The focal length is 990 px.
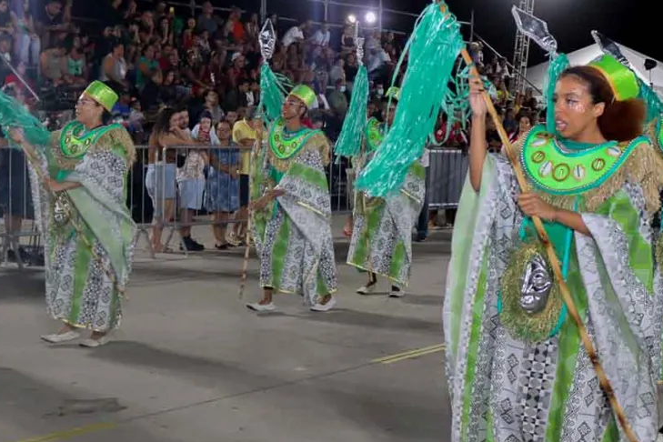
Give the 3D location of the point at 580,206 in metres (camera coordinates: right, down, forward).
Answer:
(0.92, -0.05, 3.60)

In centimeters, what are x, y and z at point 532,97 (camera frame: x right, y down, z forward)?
(405, -249, 1975)

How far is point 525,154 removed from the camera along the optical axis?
3769 mm

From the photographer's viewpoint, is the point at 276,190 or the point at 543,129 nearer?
the point at 543,129

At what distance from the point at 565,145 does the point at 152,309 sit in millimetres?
5401

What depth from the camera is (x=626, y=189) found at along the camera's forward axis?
3585mm

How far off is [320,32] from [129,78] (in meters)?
4.72

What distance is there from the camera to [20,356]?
21.7 feet

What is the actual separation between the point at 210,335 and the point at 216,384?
149 centimetres

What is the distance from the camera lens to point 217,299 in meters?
8.95

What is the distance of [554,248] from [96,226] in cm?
408

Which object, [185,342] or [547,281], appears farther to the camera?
[185,342]

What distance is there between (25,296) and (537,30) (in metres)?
5.57

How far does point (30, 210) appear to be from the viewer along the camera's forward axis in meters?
11.1

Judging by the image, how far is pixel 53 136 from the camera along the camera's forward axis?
7041mm

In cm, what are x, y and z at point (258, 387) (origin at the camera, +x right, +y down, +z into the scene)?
(-43, 98, 591)

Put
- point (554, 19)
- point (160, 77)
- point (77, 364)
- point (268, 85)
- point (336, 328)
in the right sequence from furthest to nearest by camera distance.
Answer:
point (554, 19)
point (160, 77)
point (268, 85)
point (336, 328)
point (77, 364)

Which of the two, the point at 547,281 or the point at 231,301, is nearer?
the point at 547,281

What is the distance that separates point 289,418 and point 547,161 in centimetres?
227

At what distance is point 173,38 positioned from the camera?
14.9 meters

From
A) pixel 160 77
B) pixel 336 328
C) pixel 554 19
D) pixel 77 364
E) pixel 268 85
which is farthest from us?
pixel 554 19

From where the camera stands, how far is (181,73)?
14683 millimetres

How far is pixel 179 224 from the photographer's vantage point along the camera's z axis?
12005 mm
